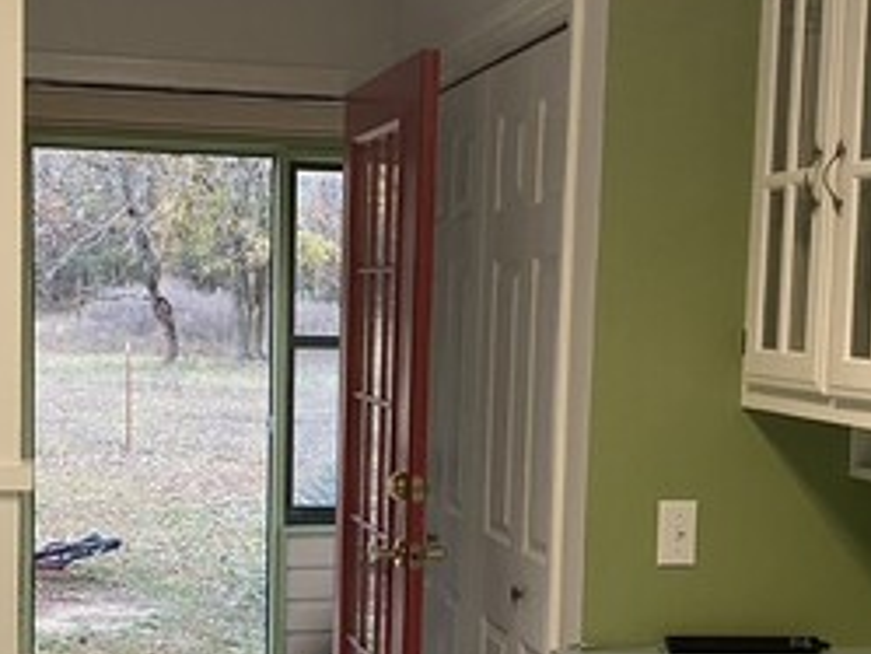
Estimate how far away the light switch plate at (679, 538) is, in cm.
293.2
